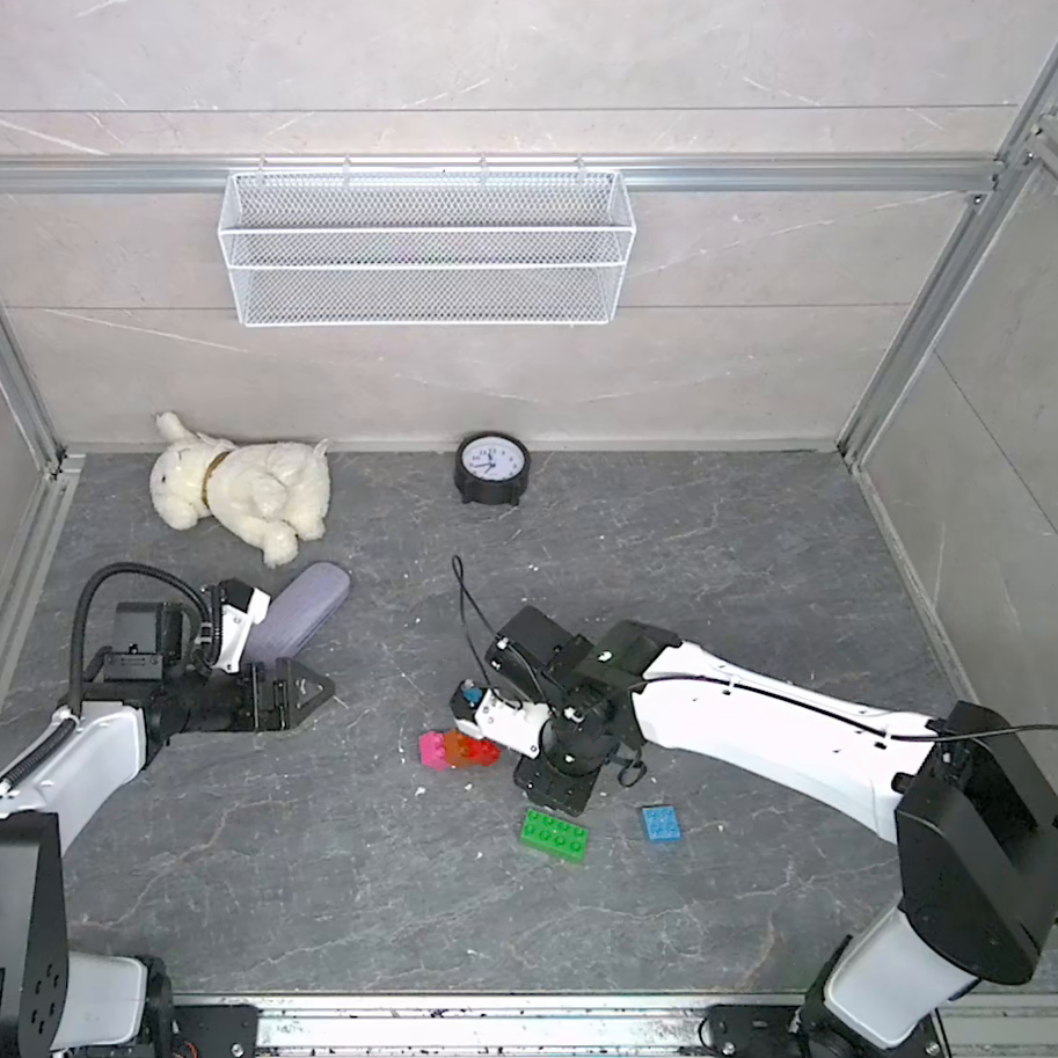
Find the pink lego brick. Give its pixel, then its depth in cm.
(431, 750), 90.4 cm
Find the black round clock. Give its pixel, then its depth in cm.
(493, 467), 117.4 cm
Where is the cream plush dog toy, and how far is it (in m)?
(271, 495), 1.032 m
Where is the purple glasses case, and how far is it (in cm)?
(298, 608), 101.9 cm
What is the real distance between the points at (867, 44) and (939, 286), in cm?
32.9
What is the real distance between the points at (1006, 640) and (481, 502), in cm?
64.3
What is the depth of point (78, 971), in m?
0.552
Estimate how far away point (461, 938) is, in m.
0.816
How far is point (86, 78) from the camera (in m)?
0.866
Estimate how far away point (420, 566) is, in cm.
110.0
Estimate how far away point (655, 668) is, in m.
0.599
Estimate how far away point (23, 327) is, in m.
1.108
